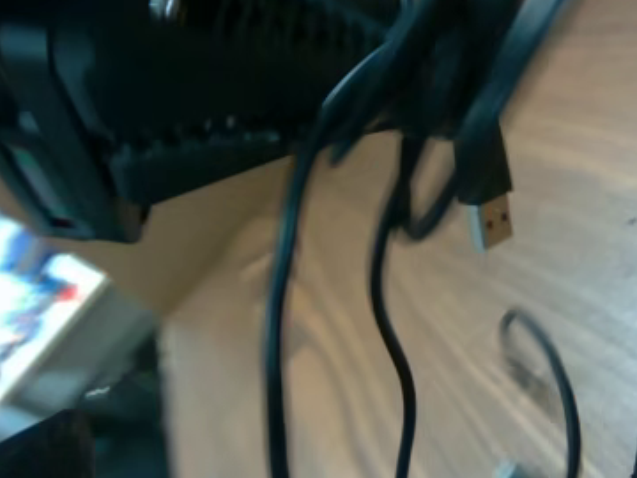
is pixel 22,475 nearer to camera compared to pixel 593,264
a. No
b. Yes
-> b
For this photo, is pixel 87,170 or pixel 13,15 closer to the camera?
a. pixel 87,170
b. pixel 13,15
-> b
How far is pixel 298,117 from pixel 13,15?
a. 188 mm
b. 102 mm
c. 55 mm
d. 347 mm
-> c
